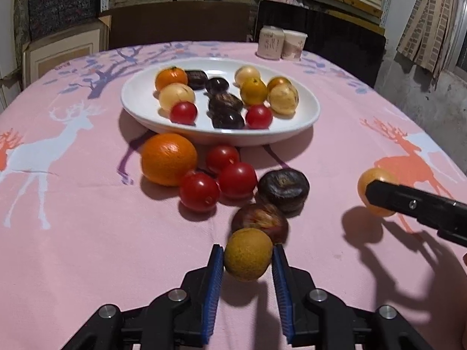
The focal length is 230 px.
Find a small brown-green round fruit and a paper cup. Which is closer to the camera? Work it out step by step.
Small brown-green round fruit: at (249, 250), depth ~ 11.3 cm
Paper cup: at (294, 41), depth ~ 51.3 cm
Comparison: 11.3 < 51.3
Closer to the camera: small brown-green round fruit
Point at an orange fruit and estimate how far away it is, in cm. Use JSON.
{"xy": [167, 155], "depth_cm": 16.6}
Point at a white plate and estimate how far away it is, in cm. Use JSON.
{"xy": [138, 99], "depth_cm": 25.5}
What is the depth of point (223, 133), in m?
0.188
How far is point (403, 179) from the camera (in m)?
0.251
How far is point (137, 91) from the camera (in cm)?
26.1
